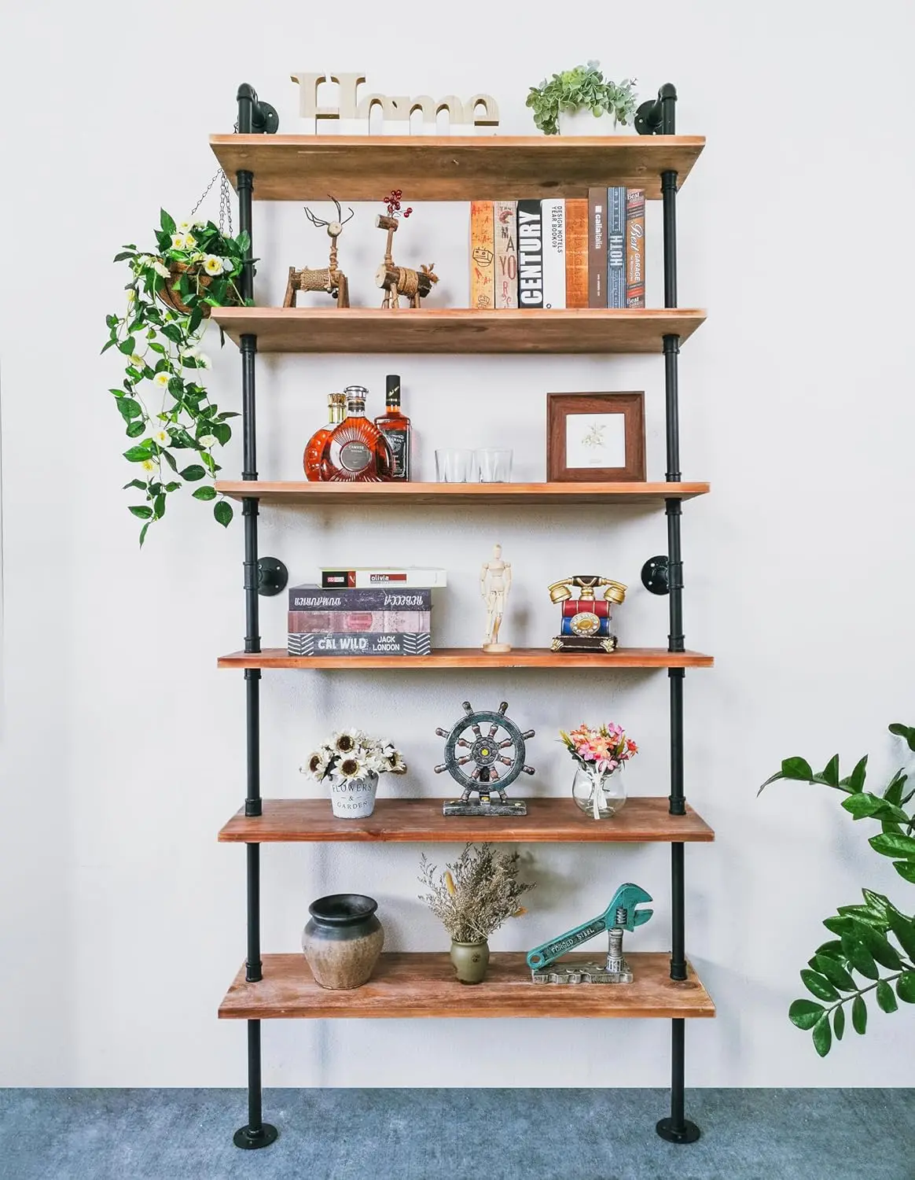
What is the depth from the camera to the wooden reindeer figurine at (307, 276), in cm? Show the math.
Edges: (333, 197), (328, 295)
Real size across the line of sight ≈ 20.3 cm
Size in pixels = sqrt((333 - 328)^2 + (295 - 197)^2) = 98 px
Focal length ≈ 860 px
Depth = focal length * real size / size in pixels = 860 * 20.3 / 98 = 178.1 cm
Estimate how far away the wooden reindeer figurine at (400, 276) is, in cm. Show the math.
Edges: (396, 190), (396, 309)
Real size across the line of sight ≈ 24.6 cm
Size in pixels = 309 - 190 = 119 px
Depth = focal length * real size / size in pixels = 860 * 24.6 / 119 = 177.8 cm
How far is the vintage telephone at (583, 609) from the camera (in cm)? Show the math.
Edges: (549, 595), (625, 595)
Real size across the line of sight ≈ 15.9 cm
Size in pixels = 625 - 549 = 76 px
Depth = focal length * real size / size in pixels = 860 * 15.9 / 76 = 179.9 cm
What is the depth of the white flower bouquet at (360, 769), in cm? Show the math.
Edges: (332, 810), (402, 754)
Real size across the line of sight ≈ 18.4 cm
Size in pixels = sqrt((402 - 332)^2 + (810 - 754)^2) = 90 px
Depth = focal length * real size / size in pixels = 860 * 18.4 / 90 = 175.8 cm
